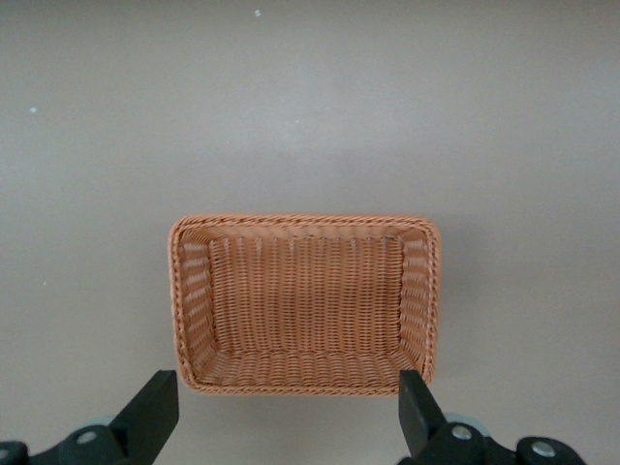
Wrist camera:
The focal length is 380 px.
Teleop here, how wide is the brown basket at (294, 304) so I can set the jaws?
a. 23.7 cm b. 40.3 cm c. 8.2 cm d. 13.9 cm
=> a. 23.7 cm
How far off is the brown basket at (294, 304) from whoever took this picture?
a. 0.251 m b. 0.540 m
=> b. 0.540 m
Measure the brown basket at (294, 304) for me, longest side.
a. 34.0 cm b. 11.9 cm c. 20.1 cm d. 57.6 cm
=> a. 34.0 cm
